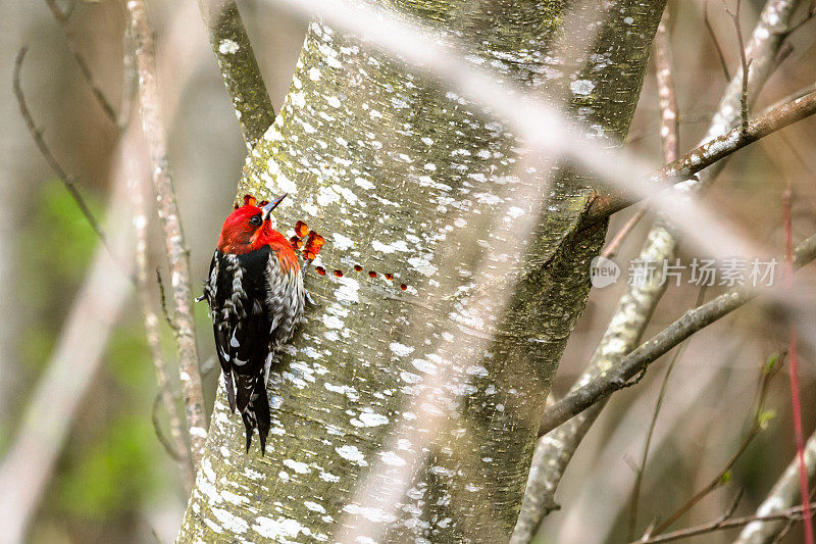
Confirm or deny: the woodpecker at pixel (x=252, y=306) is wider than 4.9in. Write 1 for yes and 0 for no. 0
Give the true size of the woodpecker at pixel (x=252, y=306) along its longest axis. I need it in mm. Roughly 195mm
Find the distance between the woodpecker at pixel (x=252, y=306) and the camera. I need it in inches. Roughly 37.4in
